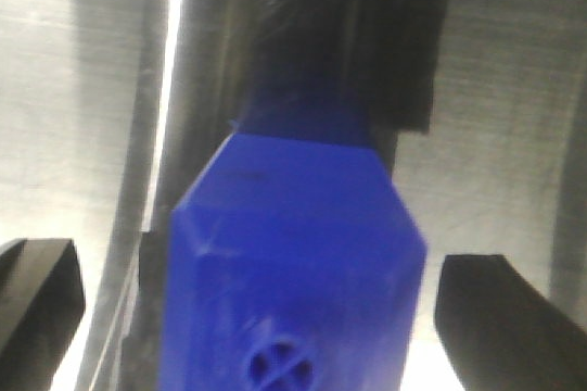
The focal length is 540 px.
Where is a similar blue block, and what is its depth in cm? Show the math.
Position in the image: (298, 247)
Endpoints: (168, 277), (415, 305)
Span in pixels = sqrt((415 - 168)**2 + (305 - 277)**2) = 249 px
Physical span ~ 4.4 cm
Distance from the camera = focal length * physical span / span in pixels = 540 * 4.4 / 249 = 9.5 cm
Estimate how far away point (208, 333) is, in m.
0.096
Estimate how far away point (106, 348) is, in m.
0.182
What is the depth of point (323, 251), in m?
0.093
